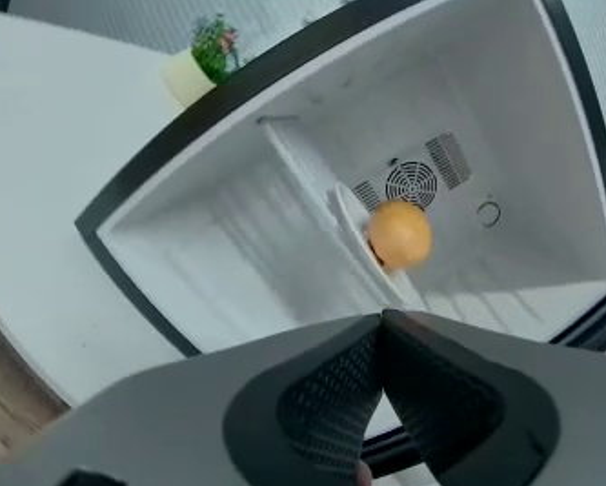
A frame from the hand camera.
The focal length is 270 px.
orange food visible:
YES
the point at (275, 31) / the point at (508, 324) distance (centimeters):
74.1
